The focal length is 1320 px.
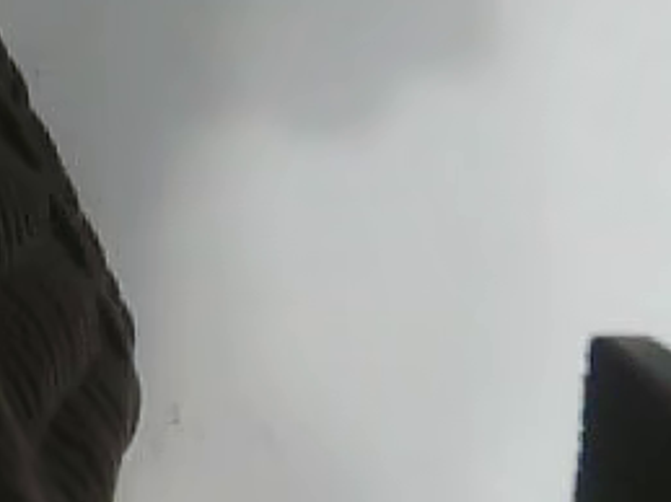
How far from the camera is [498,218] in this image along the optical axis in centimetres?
32.5

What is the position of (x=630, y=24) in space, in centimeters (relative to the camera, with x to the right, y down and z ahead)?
(6.8, -5.3, 31.6)

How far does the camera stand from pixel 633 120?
0.318 metres

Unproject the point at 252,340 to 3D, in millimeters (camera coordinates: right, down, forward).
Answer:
(-21, 22, 339)

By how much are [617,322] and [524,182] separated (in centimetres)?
3.8

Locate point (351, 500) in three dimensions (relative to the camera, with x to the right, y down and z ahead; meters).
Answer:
(0.003, 0.060, 0.336)

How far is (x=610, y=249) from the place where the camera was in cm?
32.0

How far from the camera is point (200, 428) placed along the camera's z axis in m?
0.343

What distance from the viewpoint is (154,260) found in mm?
343

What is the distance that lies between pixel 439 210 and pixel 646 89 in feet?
0.181

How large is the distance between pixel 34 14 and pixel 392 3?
9.6 cm

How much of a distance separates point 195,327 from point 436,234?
0.216ft

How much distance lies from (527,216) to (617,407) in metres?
0.208

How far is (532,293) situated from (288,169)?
0.065 meters

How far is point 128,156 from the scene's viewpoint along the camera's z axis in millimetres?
343

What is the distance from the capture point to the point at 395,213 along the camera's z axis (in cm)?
33.0

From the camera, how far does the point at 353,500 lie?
336 mm

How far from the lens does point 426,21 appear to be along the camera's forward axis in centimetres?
32.6
